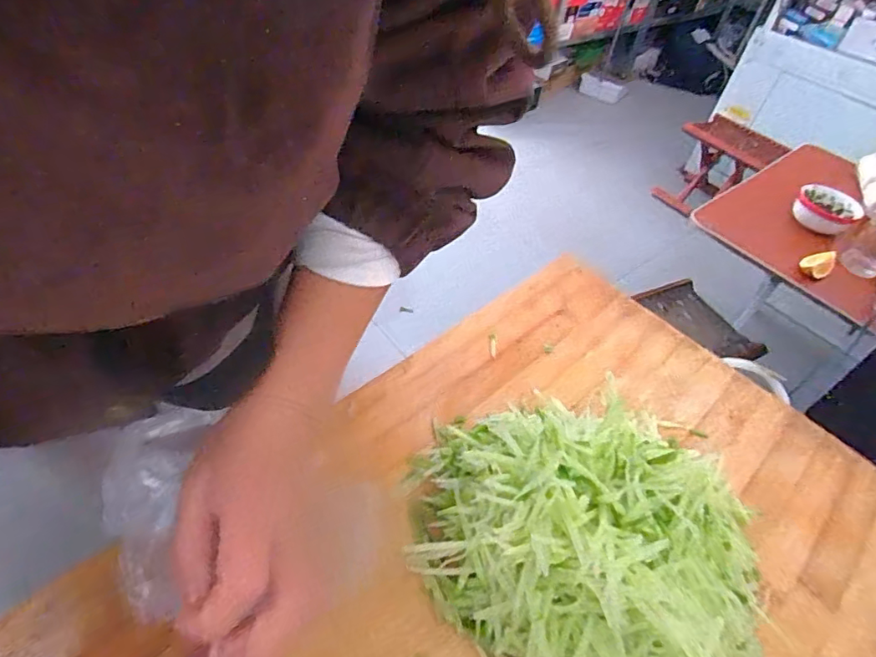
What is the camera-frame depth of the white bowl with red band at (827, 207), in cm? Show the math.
Edge pixels: (790, 210), (863, 210)
Real size parallel to the image plane ≈ 16.0 cm
Size in the image = 863 - 790 = 73 px
Focal length ≈ 520 px
Distance from the camera = focal length * real size / size in the image = 520 * 16.0 / 73 = 114.0 cm
